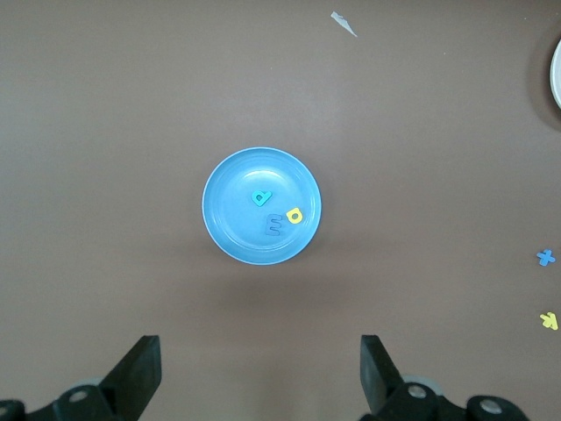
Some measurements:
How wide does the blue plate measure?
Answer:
roughly 19.7cm
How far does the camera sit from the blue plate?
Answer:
roughly 58.0cm
